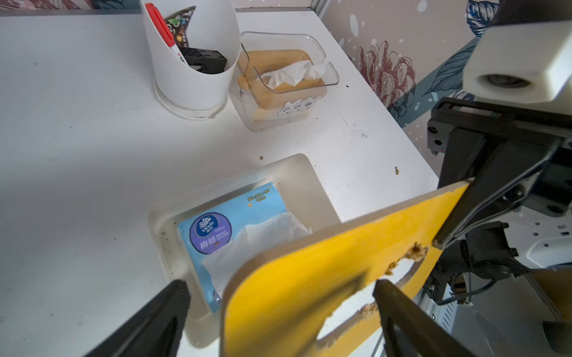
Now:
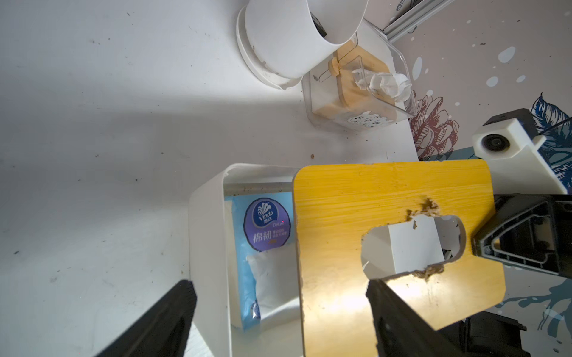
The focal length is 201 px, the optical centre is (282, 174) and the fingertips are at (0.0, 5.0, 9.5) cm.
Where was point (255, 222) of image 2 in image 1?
[199, 234]
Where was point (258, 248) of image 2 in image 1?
[206, 252]
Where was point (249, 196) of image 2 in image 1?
[191, 218]
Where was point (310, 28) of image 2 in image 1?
[195, 74]
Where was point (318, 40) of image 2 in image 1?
[207, 78]
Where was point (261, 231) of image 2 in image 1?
[205, 239]
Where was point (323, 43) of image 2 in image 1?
[213, 77]
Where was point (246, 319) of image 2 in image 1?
[212, 304]
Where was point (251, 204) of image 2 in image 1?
[193, 223]
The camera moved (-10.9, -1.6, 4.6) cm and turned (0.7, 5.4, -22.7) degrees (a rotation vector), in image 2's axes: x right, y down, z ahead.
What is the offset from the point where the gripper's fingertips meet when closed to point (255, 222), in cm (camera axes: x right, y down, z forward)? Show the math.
Same point in image 1: (199, 234)
Lens distortion: small
With the camera's turn undone = (199, 234) rotated by (-0.7, -5.4, 22.7) degrees = (158, 197)
Disparity in x = 158 - 255 = -97 px
Pixels from centre = 158 - 282 = -124 px
Depth = (focal length * move right - pixels from centre * move ahead) / disparity = (201 * (-10.9) - (-124) * 4.6) / (-97) = (-2190.9 - (-570.4)) / (-97) = -1620.5 / (-97) = 16.7 cm
Right of the camera ≈ -2.2 cm
Down from the camera ≈ 3.7 cm
Offset = (right, down, depth) - fingertips = (-2.2, 3.7, 16.7) - (0.0, 5.0, 9.5) = (-2.2, -1.3, 7.2) cm
Would the fingertips close on that exact spot? no
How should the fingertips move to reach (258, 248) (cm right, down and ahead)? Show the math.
Same point in image 1: (206, 252)
Lens distortion: small
With the camera's turn undone = (206, 252) rotated by (-0.7, -5.4, 22.7) degrees = (157, 217)
Disparity in x = 157 - 258 = -101 px
Pixels from centre = 157 - 282 = -125 px
Depth = (focal length * move right - pixels from centre * move ahead) / disparity = (201 * (-10.9) - (-125) * 4.6) / (-101) = (-2190.9 - (-575)) / (-101) = -1615.9 / (-101) = 16.0 cm
Right of the camera ≈ -1.9 cm
Down from the camera ≈ 5.5 cm
Offset = (right, down, depth) - fingertips = (-1.9, 5.5, 16.0) - (0.0, 5.0, 9.5) = (-1.9, 0.5, 6.5) cm
Would the fingertips close on that exact spot? no
